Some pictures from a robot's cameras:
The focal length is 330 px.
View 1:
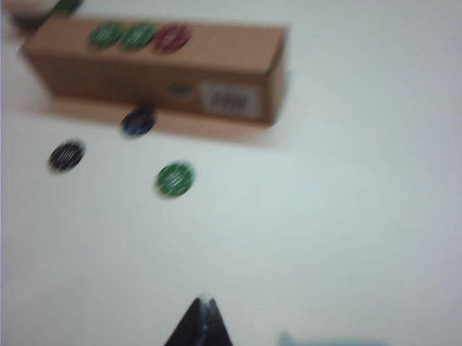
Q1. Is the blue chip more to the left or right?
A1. Left

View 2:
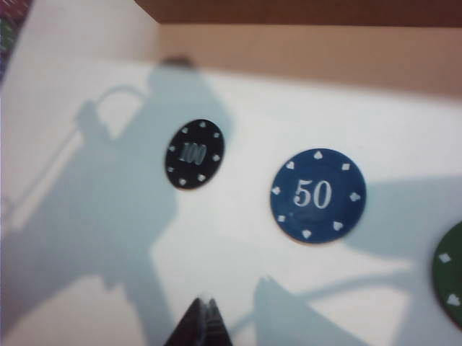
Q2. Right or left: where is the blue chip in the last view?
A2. Right

